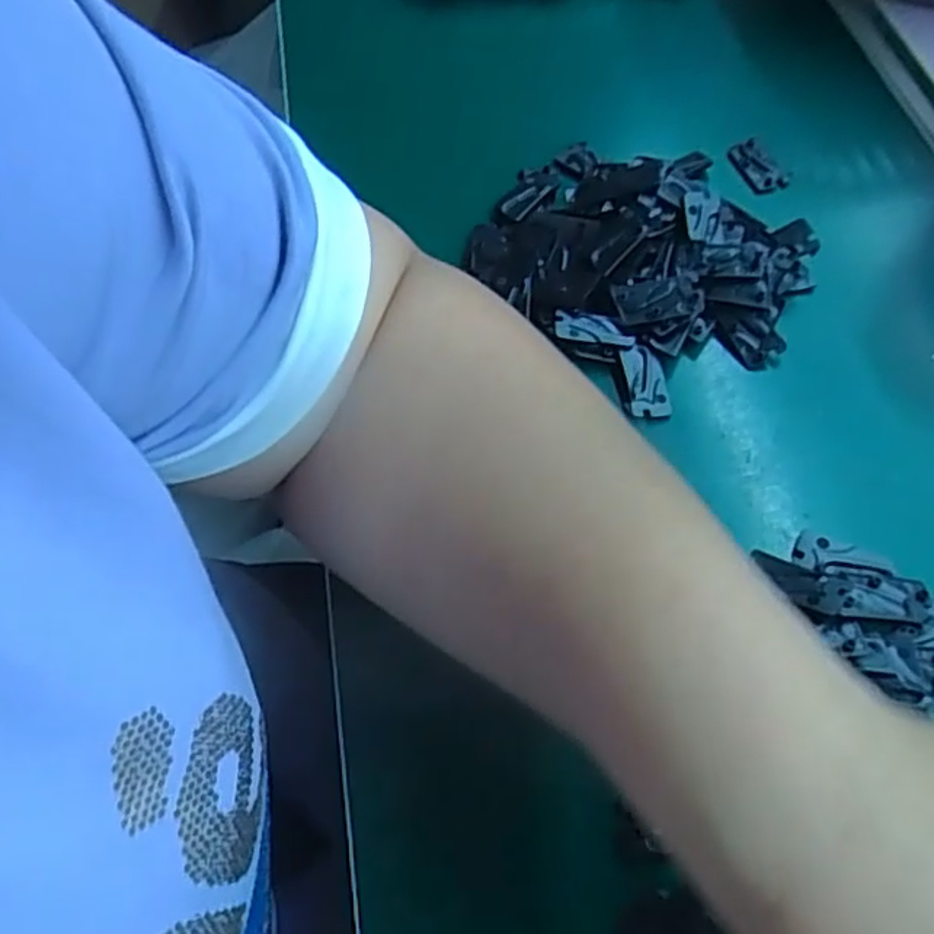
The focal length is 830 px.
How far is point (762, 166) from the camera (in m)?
0.39
